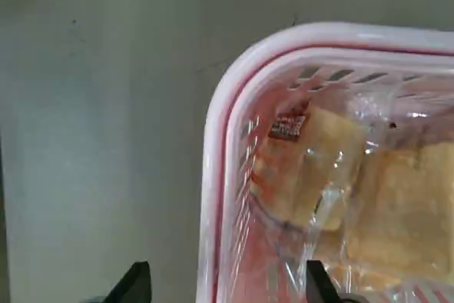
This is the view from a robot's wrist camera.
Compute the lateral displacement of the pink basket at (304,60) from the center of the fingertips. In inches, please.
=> 1.2 inches right
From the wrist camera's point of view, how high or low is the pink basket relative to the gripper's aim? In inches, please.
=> 3.9 inches up
